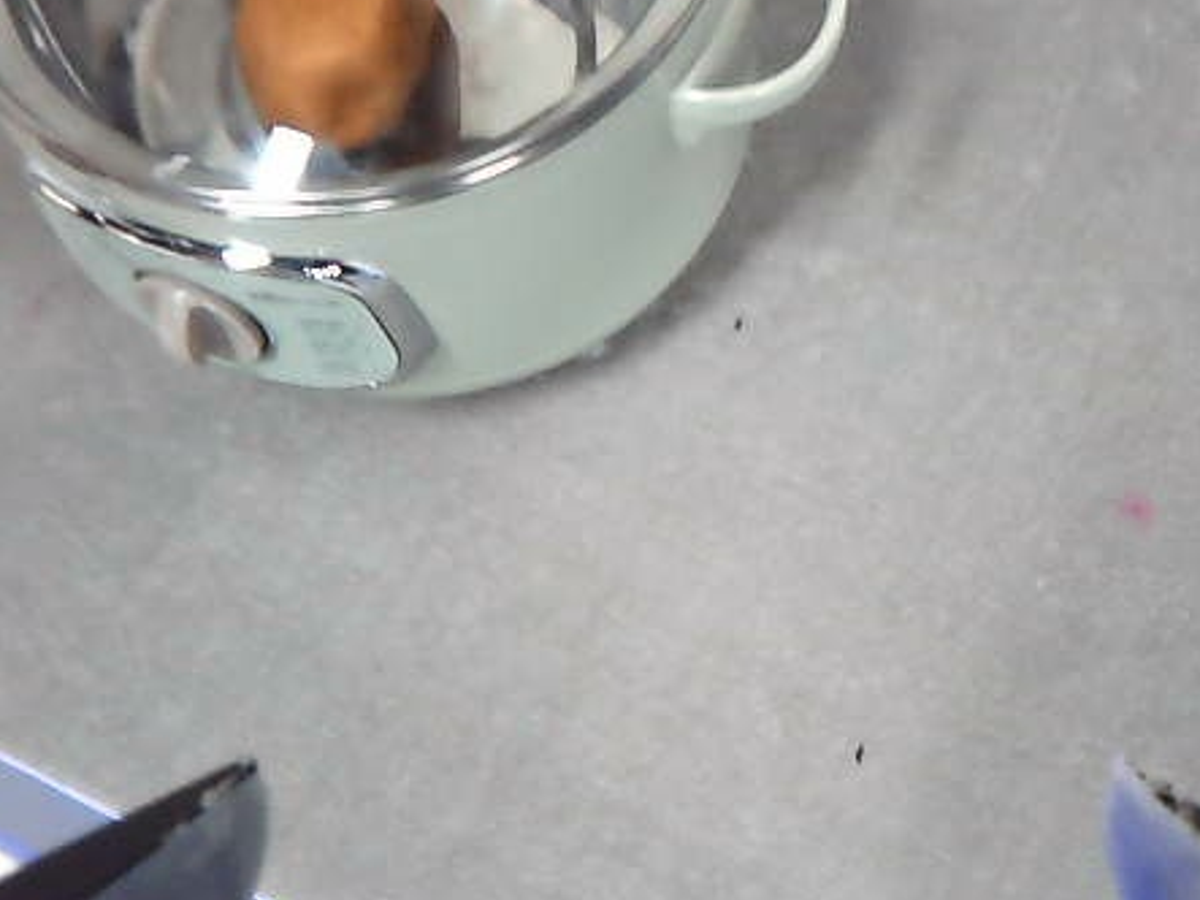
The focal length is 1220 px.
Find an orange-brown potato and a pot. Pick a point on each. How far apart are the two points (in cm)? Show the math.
Orange-brown potato: at (339, 9), depth: about 37.1 cm
Pot: at (469, 253), depth: about 35.1 cm
Gap across the image: about 8.9 cm
Depth gap = 37.1 - 35.1 = 2.0 cm
Distance = sqrt(gap across the image^2 + depth gap^2) = sqrt(8.9^2 + 2.0^2) = 9.1 cm
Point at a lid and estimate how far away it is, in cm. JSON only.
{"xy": [90, 20], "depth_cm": 39.8}
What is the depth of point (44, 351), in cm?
45.6
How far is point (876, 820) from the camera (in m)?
0.409
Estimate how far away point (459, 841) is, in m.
0.408
